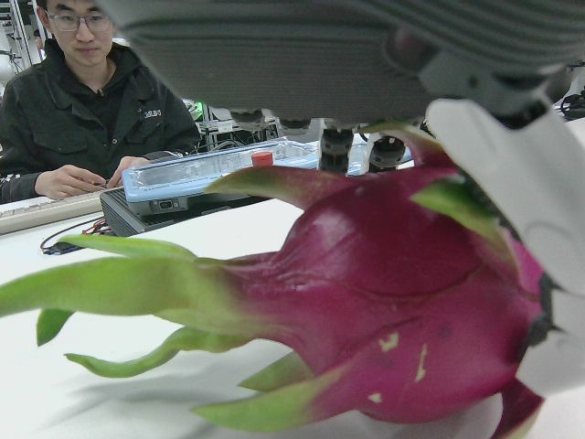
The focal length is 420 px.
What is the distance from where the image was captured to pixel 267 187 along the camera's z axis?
163mm

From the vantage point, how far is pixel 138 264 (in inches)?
5.00

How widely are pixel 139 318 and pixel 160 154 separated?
894 mm

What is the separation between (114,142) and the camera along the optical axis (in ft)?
3.524

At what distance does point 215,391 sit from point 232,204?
1.187 feet

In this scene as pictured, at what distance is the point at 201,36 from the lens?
0.079 meters

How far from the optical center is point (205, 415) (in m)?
0.142

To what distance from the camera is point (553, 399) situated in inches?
6.83

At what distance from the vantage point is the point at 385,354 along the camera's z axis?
0.412 feet

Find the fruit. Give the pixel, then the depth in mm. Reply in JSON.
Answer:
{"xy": [384, 311], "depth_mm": 127}

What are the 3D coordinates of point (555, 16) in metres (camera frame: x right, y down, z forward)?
(0.039, -0.030, 0.062)

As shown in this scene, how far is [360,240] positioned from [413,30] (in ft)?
0.250

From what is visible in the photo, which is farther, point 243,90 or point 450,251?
point 450,251

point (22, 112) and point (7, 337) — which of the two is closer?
point (7, 337)

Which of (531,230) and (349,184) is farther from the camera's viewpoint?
(349,184)

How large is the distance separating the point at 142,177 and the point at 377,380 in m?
0.539

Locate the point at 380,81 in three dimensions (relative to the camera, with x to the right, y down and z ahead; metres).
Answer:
(0.018, -0.028, 0.085)

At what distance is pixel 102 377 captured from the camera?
0.212 m
